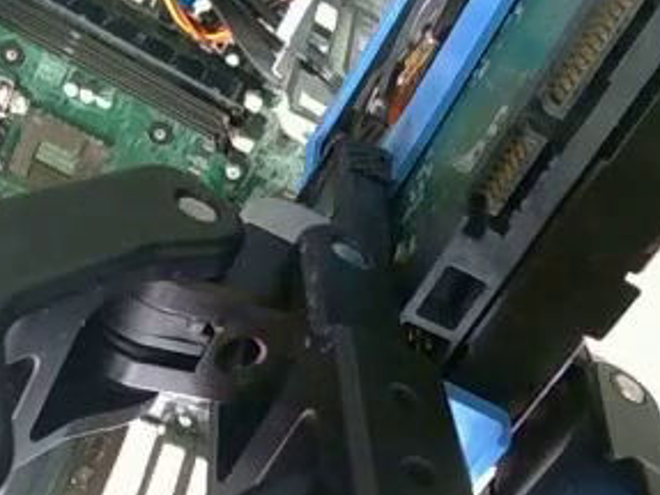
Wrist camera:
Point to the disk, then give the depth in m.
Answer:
(610, 26), 0.109 m
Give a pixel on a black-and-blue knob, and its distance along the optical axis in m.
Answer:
Not in view
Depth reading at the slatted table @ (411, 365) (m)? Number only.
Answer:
No slatted table in this image
